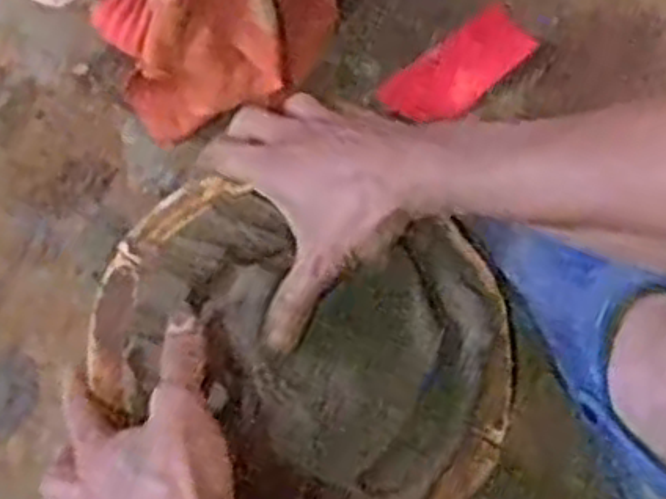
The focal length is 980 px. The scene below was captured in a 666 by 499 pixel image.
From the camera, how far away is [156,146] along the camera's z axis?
635mm

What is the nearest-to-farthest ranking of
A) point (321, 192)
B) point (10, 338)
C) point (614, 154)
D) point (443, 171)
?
point (614, 154) < point (443, 171) < point (321, 192) < point (10, 338)

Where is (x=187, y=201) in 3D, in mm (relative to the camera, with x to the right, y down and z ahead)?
(-86, -29, 576)

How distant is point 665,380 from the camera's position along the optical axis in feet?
1.65

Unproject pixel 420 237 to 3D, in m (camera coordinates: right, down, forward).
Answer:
(0.050, -0.007, 0.569)

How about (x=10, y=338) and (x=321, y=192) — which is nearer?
(x=321, y=192)

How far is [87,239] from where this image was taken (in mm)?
620

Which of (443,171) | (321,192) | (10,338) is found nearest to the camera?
(443,171)

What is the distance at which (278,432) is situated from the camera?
0.54 m

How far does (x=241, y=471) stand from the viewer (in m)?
0.53

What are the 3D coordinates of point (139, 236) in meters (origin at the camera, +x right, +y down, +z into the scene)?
(-0.114, -0.008, 0.570)

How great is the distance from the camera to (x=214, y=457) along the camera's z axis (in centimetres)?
45.6

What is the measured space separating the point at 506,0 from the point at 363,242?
0.25m

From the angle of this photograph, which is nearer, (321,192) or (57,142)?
(321,192)

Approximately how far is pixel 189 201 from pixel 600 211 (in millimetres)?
250

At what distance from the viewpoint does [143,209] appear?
0.63 m

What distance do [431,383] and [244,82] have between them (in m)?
0.23

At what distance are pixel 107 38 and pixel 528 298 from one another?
0.32m

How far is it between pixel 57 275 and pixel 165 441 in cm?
19.7

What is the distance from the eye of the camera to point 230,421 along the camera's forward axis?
539 mm

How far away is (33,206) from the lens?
624 millimetres

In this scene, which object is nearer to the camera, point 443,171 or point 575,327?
point 443,171

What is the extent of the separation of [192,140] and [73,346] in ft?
0.49
